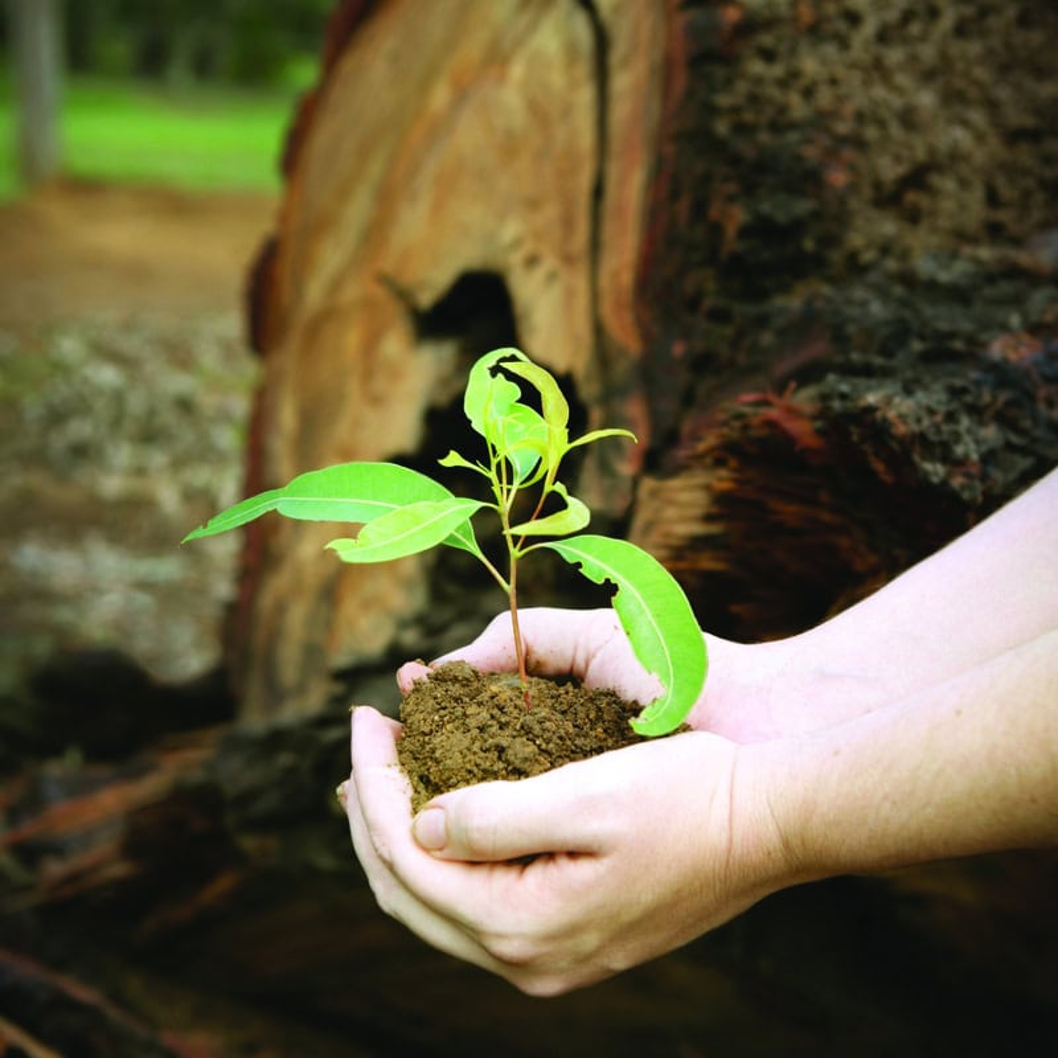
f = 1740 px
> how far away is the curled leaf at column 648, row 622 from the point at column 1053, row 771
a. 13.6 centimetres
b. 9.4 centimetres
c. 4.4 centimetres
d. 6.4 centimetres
a
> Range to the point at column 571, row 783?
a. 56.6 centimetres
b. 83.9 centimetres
a
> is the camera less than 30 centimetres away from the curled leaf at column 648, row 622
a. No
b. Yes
a
